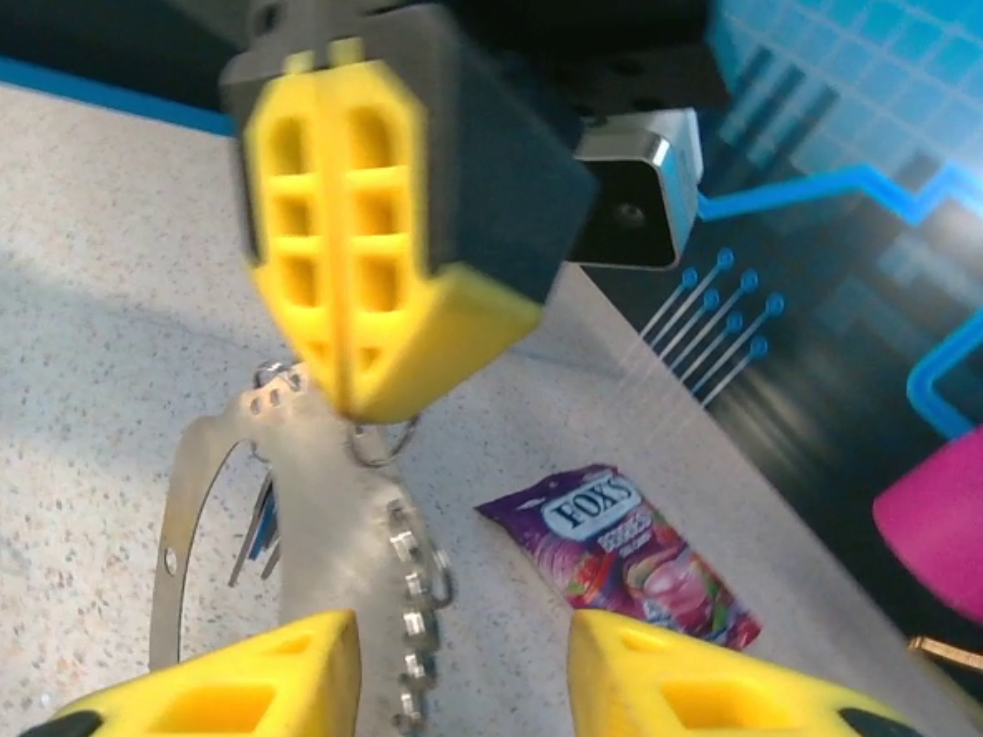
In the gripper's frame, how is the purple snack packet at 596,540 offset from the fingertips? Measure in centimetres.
8.7 centimetres right, 18.7 centimetres down, 26.1 centimetres forward
